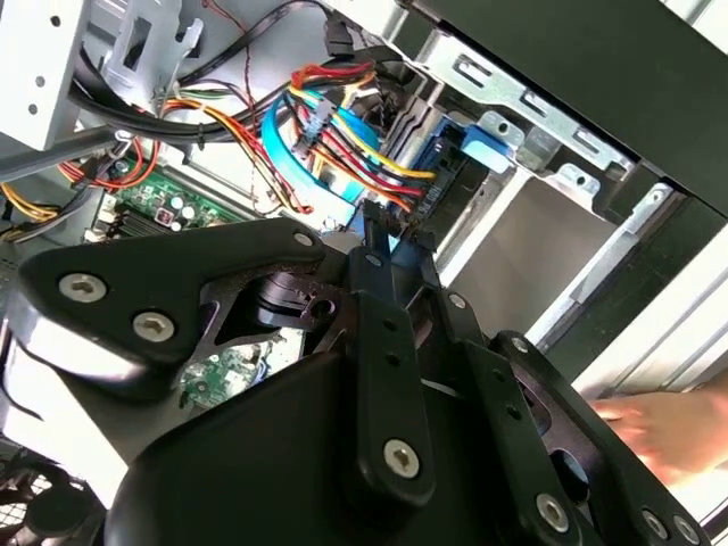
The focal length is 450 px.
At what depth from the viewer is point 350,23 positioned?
23.1 centimetres

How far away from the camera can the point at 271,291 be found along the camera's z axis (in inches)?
4.26

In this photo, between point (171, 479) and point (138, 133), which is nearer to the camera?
point (171, 479)

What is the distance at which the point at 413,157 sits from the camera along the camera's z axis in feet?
0.574

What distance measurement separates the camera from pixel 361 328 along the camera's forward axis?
0.089 meters

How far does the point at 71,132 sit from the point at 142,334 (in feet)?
0.739

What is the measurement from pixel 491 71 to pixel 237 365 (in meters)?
0.311

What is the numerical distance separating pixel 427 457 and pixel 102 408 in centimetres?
4.9

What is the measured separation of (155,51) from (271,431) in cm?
24.0

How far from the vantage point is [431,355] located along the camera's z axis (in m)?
0.116

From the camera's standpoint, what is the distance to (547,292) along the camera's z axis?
192 mm

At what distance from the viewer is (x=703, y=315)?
374 mm

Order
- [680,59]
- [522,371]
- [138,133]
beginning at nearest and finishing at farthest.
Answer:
[522,371] < [680,59] < [138,133]

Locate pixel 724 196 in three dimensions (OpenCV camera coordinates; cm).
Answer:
(12.4, -2.6, 15.2)

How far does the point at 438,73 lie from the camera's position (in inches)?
5.58

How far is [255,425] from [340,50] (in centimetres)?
21.3

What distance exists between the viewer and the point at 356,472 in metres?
0.062

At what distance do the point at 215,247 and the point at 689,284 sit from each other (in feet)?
1.313

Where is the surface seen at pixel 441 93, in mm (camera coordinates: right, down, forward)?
(33, -74, 188)

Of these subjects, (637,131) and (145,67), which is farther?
(145,67)

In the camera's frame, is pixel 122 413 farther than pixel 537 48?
No

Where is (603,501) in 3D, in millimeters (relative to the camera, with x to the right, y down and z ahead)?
(47, 45, 87)

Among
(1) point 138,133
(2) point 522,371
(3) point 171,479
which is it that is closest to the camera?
(3) point 171,479
